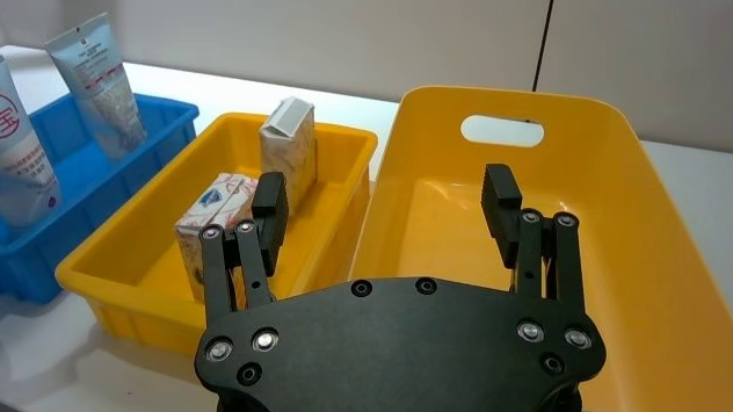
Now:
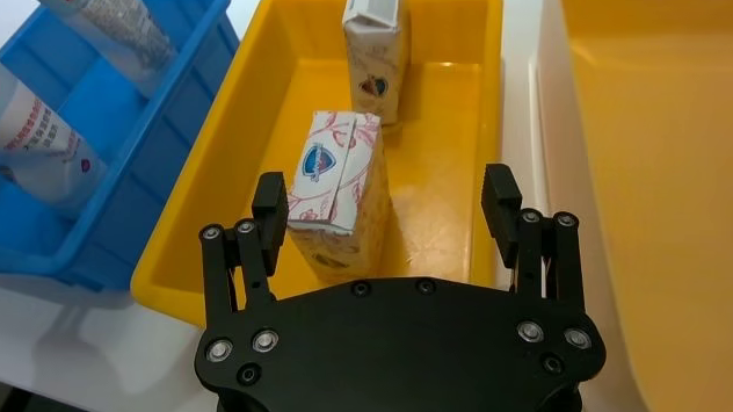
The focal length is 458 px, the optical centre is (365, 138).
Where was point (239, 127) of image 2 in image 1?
[175, 193]
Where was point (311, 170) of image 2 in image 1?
[204, 201]
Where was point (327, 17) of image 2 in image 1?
hidden
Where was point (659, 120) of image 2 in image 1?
[481, 240]
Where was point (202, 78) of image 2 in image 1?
[158, 158]
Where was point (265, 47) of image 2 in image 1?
[212, 147]
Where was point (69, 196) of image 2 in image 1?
[29, 223]
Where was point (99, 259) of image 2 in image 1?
[36, 264]
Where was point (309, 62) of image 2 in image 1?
[245, 168]
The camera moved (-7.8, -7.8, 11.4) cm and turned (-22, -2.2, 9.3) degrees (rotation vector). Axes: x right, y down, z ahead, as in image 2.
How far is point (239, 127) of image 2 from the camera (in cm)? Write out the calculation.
Same point in image 1: (175, 193)
Lens distortion: small
Without the rotation = (175, 193) rotated by (22, 2.2, -9.3) degrees = (190, 45)
Parallax in y = 45 − 127 = -82 px
Pixels from centre = 45 − 138 = -93 px
Depth = (focal length × move down − pixels from centre × move ahead) / parallax = (458 × (-7.8) − (-93) × 11.4) / (-82) = (-3572.4 − (-1060.2)) / (-82) = -2512.2 / (-82) = 30.6 cm
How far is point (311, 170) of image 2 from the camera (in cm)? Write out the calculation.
Same point in image 1: (204, 201)
Lens distortion: small
Without the rotation = (204, 201) rotated by (22, 2.2, -9.3) degrees = (220, 48)
Parallax in y = 48 − 170 = -122 px
Pixels from centre = 48 − 138 = -90 px
Depth = (focal length × move down − pixels from centre × move ahead) / parallax = (458 × (-7.8) − (-90) × 11.4) / (-122) = (-3572.4 − (-1026)) / (-122) = -2546.4 / (-122) = 20.9 cm
